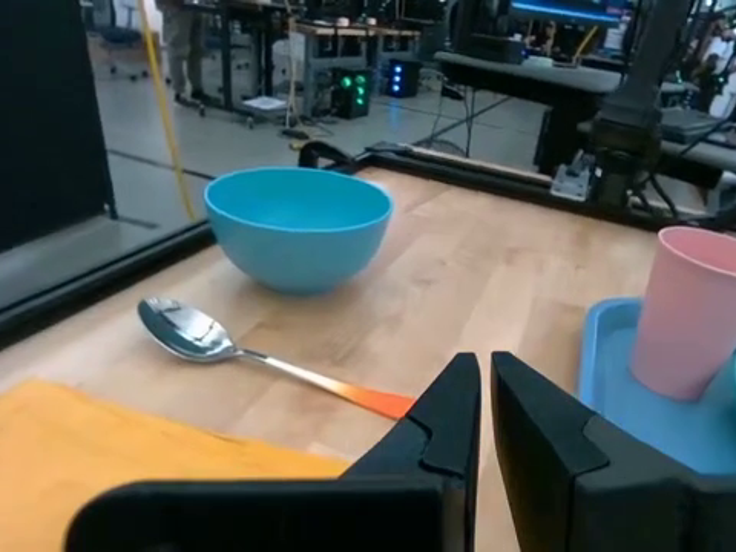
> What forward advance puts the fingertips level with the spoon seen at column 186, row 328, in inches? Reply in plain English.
Depth-wise, along the approach, the spoon seen at column 186, row 328 lies in front of the fingers by 8.1in.
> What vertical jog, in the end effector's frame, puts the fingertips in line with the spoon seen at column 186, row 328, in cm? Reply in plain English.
The up/down offset of the spoon seen at column 186, row 328 from the tool axis, in gripper coordinates, is 8.9cm down.
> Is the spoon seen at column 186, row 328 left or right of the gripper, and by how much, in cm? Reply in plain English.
To be in line with the spoon seen at column 186, row 328, the fingertips should slide 17.8cm left.
